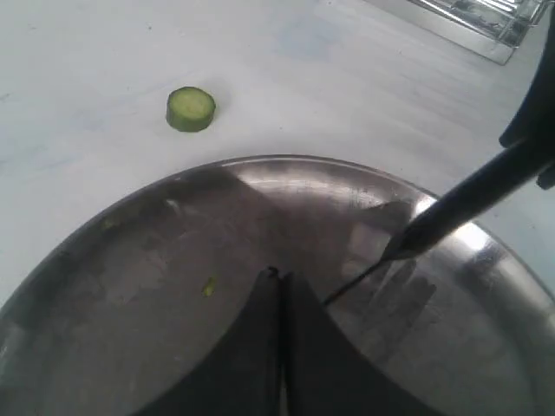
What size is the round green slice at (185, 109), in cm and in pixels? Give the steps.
Actual size ≈ 2.7 cm
Edge pixels: (166, 109), (214, 109)
Apparent size = 214 - 166 = 48 px
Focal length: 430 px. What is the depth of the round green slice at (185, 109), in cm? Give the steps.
Distance = focal length × actual size / apparent size = 430 × 2.7 / 48 = 24.2 cm
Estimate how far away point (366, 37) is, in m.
0.320
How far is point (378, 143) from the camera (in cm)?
26.1
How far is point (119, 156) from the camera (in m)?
0.238
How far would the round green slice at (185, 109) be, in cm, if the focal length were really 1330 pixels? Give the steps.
Distance = focal length × actual size / apparent size = 1330 × 2.7 / 48 = 74.8 cm
